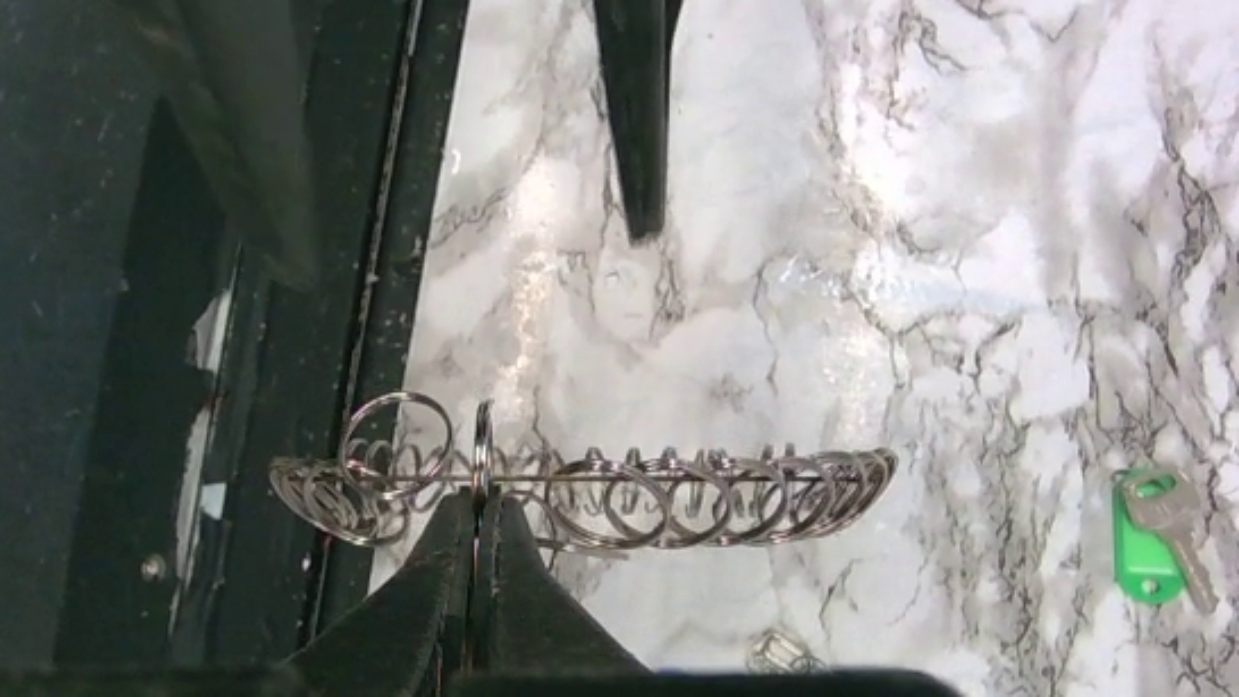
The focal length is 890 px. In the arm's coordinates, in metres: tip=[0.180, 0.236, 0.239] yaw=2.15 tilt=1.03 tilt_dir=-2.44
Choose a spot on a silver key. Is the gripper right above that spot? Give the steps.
Silver key: pixel (1162, 498)
Spot straight below the gripper: (615, 524)
Gap right in the picture ≈ 0.203 m
Gap up in the picture ≈ 0.006 m
Picture right, in the arm's axes = (cos(yaw), sin(yaw)) = (cos(2.15), sin(2.15)) = (-0.547, 0.837)
Picture up, in the arm's axes = (-sin(yaw), cos(yaw)) = (-0.837, -0.547)
Move = gap right × picture right + gap up × picture up = 0.203 × (-0.547, 0.837) + 0.006 × (-0.837, -0.547) = (-0.116, 0.167) m
Target = tip + move = (0.180, 0.236) + (-0.116, 0.167) = (0.064, 0.403) m
Length of the move = √((-0.116)² + 0.167²) = 0.203 m
Lined up (within 0.02 m)? 0.203 ≥ 0.02, so no
